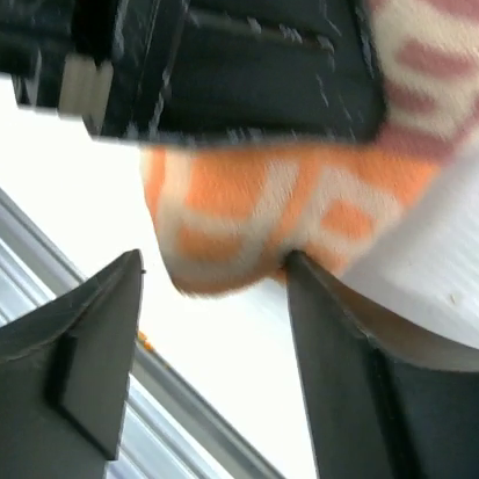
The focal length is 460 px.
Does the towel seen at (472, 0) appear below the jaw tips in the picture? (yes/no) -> No.
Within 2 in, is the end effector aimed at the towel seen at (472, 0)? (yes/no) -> No.
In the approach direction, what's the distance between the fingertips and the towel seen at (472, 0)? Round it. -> 3 cm.
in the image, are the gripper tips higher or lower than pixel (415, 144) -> Lower.
